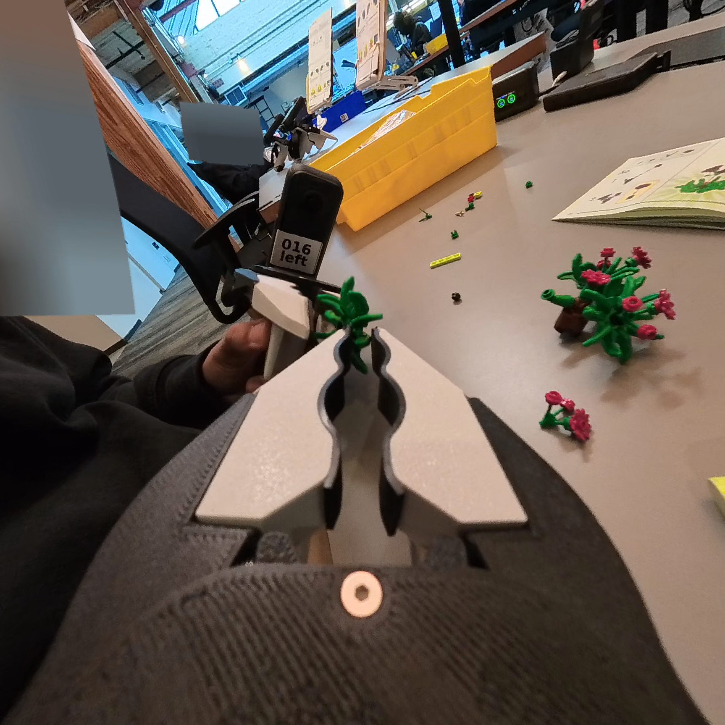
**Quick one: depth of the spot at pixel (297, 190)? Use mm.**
258 millimeters

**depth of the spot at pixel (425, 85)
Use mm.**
1182 millimeters

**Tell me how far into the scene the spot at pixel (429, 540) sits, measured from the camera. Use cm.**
7.1 centimeters

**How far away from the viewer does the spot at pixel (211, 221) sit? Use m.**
1.783 meters

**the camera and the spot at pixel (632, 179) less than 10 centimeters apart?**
no

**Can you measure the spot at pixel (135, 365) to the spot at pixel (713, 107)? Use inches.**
146.1 inches

